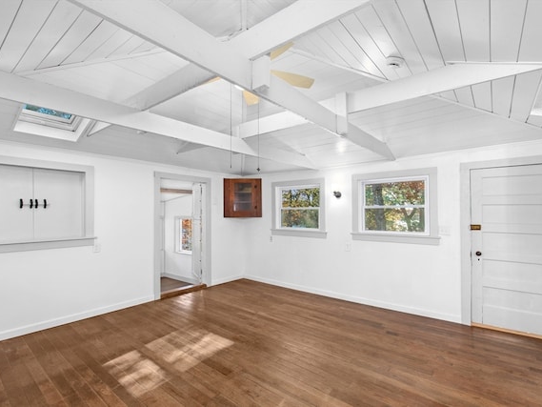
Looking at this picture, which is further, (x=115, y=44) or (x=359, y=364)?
(x=359, y=364)

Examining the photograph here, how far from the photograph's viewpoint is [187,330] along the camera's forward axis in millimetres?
3553

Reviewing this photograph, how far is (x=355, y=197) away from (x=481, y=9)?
374cm

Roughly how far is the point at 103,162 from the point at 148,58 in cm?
243

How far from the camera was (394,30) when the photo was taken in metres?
1.43

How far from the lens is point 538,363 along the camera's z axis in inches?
110

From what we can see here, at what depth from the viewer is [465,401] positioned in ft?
7.30

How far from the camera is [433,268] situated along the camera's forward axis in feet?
13.1

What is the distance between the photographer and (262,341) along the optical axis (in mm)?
3251

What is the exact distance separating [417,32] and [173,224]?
253 inches

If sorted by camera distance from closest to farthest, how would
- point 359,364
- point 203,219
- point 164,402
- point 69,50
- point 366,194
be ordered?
point 69,50 < point 164,402 < point 359,364 < point 366,194 < point 203,219

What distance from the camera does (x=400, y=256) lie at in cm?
428

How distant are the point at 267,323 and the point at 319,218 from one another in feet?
7.03

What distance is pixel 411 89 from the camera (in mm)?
2048

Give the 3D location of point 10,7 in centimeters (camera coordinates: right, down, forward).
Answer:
(-111, -84, 120)

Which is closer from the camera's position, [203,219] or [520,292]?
[520,292]

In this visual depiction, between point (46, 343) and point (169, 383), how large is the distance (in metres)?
1.80

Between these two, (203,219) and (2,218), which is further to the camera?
(203,219)

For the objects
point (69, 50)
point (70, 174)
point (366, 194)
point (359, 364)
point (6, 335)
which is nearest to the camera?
point (69, 50)

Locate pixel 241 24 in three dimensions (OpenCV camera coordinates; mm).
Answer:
(-202, -1223, 1935)

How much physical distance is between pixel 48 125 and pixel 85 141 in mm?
406

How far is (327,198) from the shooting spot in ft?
16.7

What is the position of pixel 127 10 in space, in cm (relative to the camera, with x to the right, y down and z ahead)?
(-51, -69, 100)
